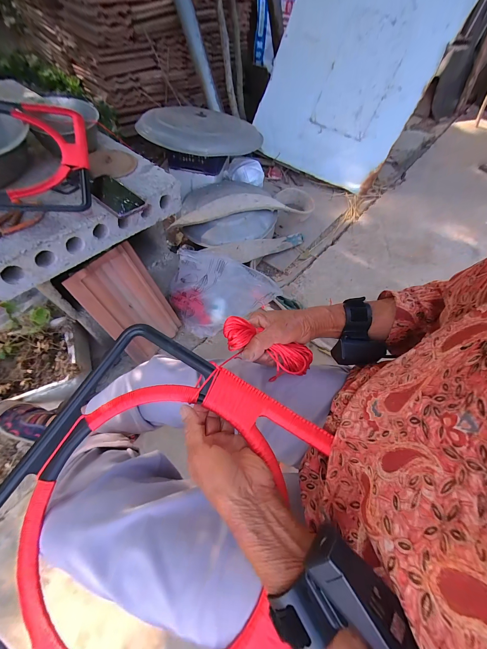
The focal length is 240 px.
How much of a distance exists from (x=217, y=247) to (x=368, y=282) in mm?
735

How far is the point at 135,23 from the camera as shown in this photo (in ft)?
4.500

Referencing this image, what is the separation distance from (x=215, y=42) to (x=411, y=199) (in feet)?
6.178

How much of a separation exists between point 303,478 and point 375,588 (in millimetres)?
125

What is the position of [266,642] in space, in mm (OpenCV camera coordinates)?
(21, 289, 218)

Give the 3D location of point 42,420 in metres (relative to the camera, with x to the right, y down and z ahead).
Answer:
(-0.477, 0.229, 0.567)

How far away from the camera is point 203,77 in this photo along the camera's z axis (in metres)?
1.819

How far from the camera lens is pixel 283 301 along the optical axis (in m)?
0.955

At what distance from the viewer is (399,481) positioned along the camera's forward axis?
0.631 ft

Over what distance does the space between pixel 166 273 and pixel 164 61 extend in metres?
1.846

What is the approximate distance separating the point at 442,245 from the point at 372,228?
39.1cm

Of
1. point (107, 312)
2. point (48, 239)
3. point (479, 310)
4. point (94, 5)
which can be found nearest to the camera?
point (479, 310)

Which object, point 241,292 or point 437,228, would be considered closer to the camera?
point 241,292

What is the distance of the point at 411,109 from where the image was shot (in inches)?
53.68

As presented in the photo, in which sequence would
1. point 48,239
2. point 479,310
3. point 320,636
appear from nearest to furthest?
point 320,636 → point 479,310 → point 48,239

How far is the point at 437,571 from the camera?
14.4cm

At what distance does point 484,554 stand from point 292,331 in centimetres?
23.9

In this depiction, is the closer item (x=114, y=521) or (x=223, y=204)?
(x=114, y=521)

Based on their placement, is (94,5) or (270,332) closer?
(270,332)

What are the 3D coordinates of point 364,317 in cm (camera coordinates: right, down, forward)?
(17.4, -1.0, 34.3)

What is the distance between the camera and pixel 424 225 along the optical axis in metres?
1.381

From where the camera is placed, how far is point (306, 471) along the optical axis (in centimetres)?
28.5

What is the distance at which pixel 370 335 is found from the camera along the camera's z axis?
0.355 metres
